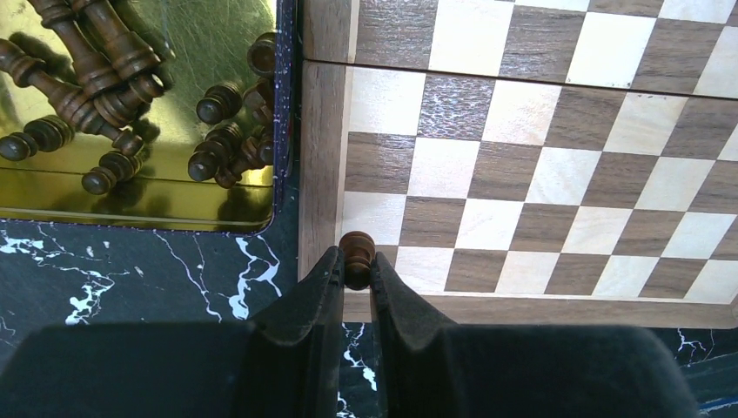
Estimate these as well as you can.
the surface at x=273, y=243–the surface at x=141, y=131 distance:
9.0 cm.
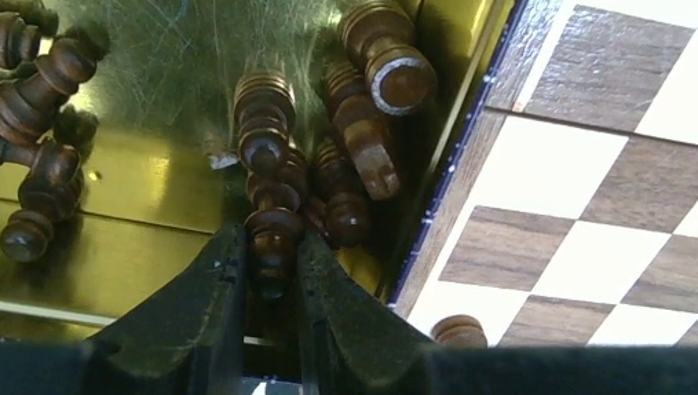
the surface at x=41, y=164–the surface at x=315, y=277 distance:
7.3 cm.
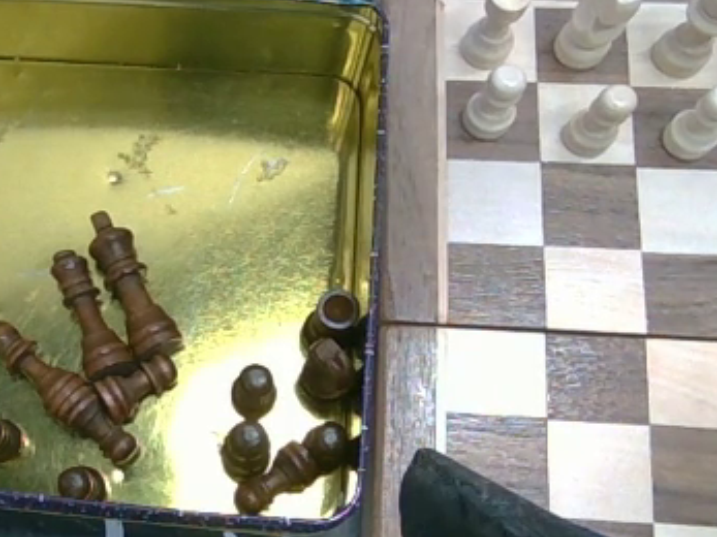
the surface at x=67, y=383–the surface at x=21, y=426 distance:
2.5 cm.
